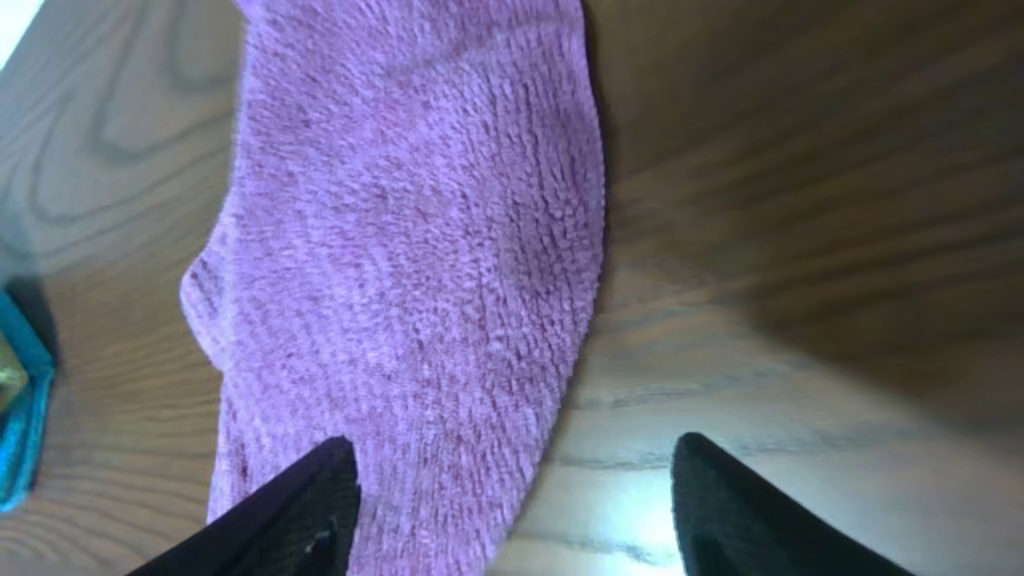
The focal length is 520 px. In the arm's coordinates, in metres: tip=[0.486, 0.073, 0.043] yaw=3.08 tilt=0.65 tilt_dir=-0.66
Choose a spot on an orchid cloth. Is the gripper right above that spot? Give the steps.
Orchid cloth: pixel (407, 240)
Where the gripper would land: (611, 403)
Error right in the image ≈ -0.067 m
Error up in the image ≈ 0.043 m
Image right, in the arm's axes = (cos(yaw), sin(yaw)) = (cos(3.08), sin(3.08)) = (-0.998, 0.062)
Image up, in the arm's axes = (-sin(yaw), cos(yaw)) = (-0.062, -0.998)
Move = error right * image right + error up * image up = -0.067 * (-0.998, 0.062) + 0.043 * (-0.062, -0.998) = (0.064, -0.047) m
Target = tip + move = (0.486, 0.073) + (0.064, -0.047) = (0.550, 0.026) m
Length of the move = sqrt(0.064^2 + (-0.047)^2) = 0.079 m
Lined up (within 0.02 m)? 0.079 >= 0.02, so no
